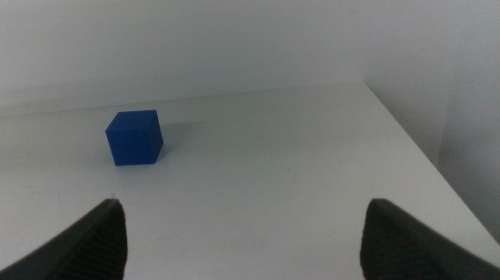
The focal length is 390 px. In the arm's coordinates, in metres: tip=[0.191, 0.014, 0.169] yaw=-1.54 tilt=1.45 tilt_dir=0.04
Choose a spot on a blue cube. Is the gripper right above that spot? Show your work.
Blue cube: pixel (134, 138)
Where the gripper would land: below the image
Offset right in the image ≈ -0.125 m
Offset up in the image ≈ 0.316 m
Image right, in the arm's axes = (cos(yaw), sin(yaw)) = (cos(-1.54), sin(-1.54)) = (0.031, -1.000)
Image up, in the arm's axes = (-sin(yaw), cos(yaw)) = (1.000, 0.031)
Move = offset right · image right + offset up · image up = -0.125 · (0.031, -1.000) + 0.316 · (1.000, 0.031) = (0.312, 0.135) m
New position = tip + move = (0.191, 0.014) + (0.312, 0.135) = (0.503, 0.149) m
Distance to move = √(0.312² + 0.135²) = 0.340 m
Lined up (within 0.02 m)? 0.340 ≥ 0.02, so no
